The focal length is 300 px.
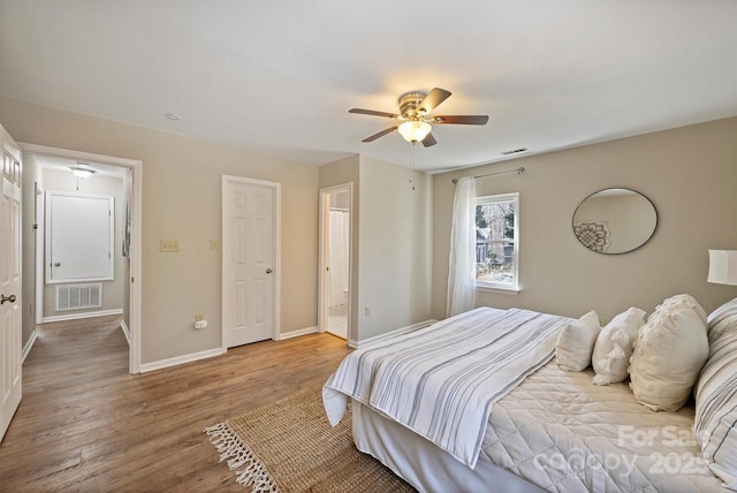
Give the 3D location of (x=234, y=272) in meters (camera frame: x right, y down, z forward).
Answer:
(-1.63, 0.31, 3.68)

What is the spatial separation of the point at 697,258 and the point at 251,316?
184 inches

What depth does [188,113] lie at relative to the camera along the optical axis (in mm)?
2674

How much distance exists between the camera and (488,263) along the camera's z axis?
4.32 m

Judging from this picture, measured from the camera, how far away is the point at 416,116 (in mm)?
2238

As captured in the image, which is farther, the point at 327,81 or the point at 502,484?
the point at 327,81

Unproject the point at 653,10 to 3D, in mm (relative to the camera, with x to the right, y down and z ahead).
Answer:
(1396, -1153, 1485)

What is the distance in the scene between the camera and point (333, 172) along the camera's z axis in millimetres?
4172

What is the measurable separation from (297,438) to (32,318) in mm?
4207

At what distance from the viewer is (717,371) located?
1141 millimetres

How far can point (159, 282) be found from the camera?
10.2 feet

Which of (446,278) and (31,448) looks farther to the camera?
(446,278)

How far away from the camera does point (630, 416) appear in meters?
1.24

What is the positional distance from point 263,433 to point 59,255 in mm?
5299

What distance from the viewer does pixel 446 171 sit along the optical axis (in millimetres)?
4703

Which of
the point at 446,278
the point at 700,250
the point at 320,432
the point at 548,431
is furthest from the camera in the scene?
the point at 446,278

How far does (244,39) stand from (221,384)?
273 cm

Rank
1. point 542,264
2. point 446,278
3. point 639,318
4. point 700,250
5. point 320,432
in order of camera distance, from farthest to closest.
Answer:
point 446,278 > point 542,264 > point 700,250 > point 320,432 > point 639,318

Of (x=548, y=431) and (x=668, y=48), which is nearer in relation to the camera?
(x=548, y=431)

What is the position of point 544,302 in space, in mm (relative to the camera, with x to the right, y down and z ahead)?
(2163, 688, 3736)

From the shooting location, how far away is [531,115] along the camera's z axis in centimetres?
266

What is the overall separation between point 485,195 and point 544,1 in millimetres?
3017

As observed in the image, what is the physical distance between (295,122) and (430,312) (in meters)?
3.47
